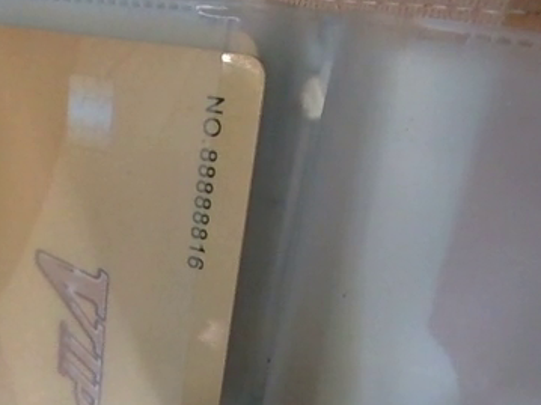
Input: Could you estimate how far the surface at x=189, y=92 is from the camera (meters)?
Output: 0.083 m
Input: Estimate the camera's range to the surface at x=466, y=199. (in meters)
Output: 0.079 m
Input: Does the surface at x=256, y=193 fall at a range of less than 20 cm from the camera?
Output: Yes
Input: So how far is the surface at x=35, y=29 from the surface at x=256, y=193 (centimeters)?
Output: 4.4 cm
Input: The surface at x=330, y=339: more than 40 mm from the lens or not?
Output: Yes
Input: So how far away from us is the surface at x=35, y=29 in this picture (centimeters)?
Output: 9.3 cm
